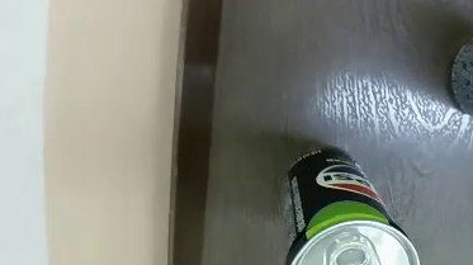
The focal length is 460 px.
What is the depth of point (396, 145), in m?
0.268
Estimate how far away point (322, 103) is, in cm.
26.1
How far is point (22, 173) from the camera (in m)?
0.278
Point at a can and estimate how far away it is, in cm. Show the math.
Location: (351, 264)
Edge pixels: (292, 244), (411, 244)
Size in the image = 411 − 292 = 119 px
True size ≈ 4.5 cm
Depth = focal length × true size ÷ size in the image = 460 × 4.5 ÷ 119 = 17.4 cm
